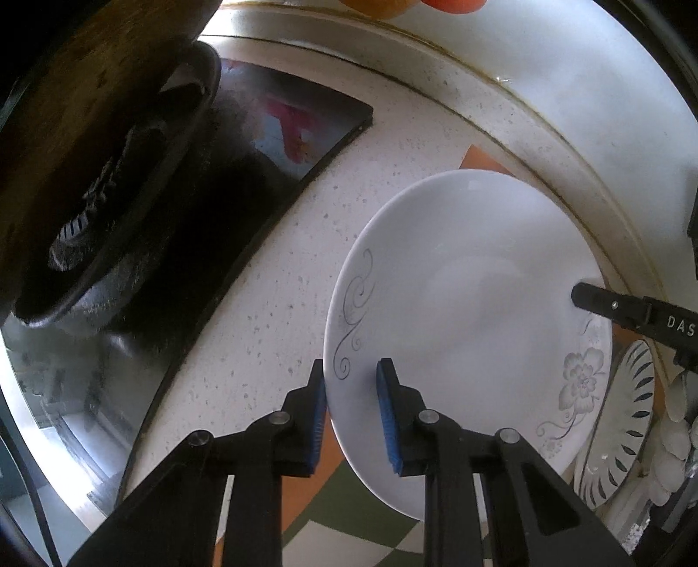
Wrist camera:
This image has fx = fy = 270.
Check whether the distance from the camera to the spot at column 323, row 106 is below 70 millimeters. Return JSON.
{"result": false}

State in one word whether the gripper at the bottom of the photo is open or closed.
Open

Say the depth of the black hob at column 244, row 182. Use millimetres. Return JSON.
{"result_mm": 148}

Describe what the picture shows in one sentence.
A wrist-camera view shows black gripper fingers at a white plate with a grey floral pattern, on a speckled countertop beside a glossy black hob, with a second robot gripper reaching in from the right.

